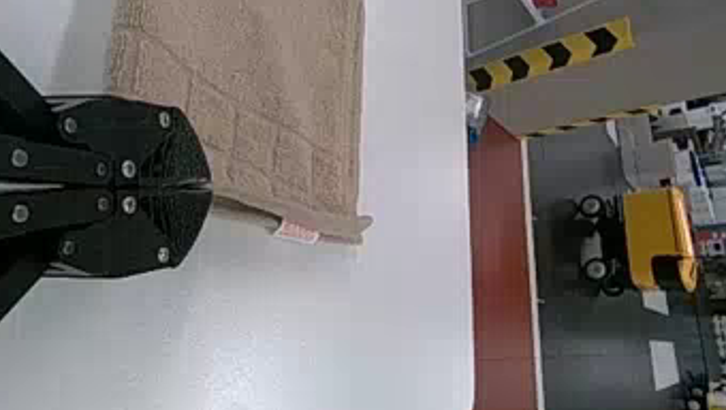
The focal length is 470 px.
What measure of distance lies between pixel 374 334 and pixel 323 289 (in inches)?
2.27

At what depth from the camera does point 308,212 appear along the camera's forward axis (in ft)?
0.883

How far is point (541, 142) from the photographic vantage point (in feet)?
11.167

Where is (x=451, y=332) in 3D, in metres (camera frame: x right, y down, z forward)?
(0.075, 0.107, 0.397)

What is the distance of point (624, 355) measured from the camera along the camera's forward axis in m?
4.376

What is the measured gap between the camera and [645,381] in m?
4.913

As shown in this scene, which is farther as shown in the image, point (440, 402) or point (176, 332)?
point (440, 402)

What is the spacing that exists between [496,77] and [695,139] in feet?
27.192

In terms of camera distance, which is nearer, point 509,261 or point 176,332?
point 176,332

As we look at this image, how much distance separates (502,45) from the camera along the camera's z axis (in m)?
2.206

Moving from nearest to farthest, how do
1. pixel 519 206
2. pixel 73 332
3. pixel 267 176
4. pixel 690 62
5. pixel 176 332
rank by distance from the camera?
pixel 73 332, pixel 176 332, pixel 267 176, pixel 690 62, pixel 519 206

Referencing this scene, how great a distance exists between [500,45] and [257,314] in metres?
2.250

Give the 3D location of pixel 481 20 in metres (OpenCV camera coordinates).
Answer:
(0.605, -0.945, 2.318)

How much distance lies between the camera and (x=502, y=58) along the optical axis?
2.205m

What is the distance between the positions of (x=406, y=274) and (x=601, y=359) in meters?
4.027

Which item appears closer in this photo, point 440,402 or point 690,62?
point 440,402

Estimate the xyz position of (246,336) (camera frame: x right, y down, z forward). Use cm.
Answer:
(-6.0, 6.8, 24.4)

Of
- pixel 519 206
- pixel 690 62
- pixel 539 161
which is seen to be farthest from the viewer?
pixel 539 161

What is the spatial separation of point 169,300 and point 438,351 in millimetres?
234

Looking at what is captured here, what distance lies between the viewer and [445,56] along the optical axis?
0.463 meters

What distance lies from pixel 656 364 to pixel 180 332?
668.2 cm

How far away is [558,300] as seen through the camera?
3.167 m

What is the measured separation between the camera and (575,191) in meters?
3.941
